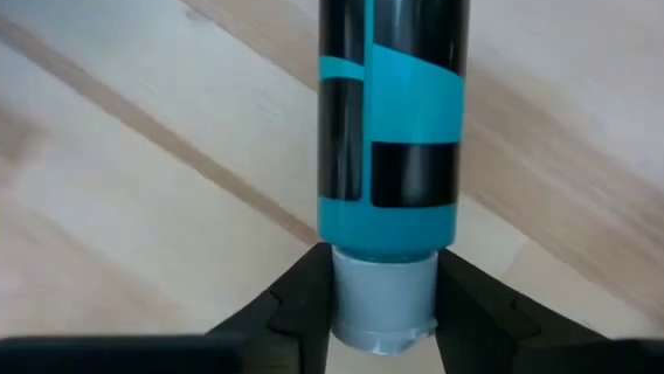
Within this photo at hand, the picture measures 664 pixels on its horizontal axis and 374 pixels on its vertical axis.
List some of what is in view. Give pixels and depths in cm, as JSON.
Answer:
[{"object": "black-and-teal cylinder", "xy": [393, 111], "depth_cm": 7.8}]

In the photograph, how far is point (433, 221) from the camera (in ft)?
0.27

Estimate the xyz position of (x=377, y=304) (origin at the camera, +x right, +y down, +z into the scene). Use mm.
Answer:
(10, 26, 83)

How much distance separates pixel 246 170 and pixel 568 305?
4.75 inches

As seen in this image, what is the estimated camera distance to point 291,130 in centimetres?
12.6

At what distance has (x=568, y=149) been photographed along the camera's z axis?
0.399 ft

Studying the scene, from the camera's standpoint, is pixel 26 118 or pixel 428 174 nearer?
pixel 428 174

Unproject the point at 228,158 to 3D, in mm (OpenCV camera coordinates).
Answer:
(-35, -10, 129)

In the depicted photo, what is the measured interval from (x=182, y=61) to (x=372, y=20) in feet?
0.25

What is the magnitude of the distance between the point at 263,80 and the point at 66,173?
0.08 m

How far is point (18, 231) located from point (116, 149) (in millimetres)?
48

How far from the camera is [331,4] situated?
8.1 centimetres

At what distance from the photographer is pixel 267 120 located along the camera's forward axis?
127 mm

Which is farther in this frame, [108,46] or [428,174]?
[108,46]

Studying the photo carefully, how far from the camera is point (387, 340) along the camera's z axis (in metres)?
0.09

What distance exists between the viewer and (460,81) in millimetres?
83

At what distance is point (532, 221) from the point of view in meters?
0.12
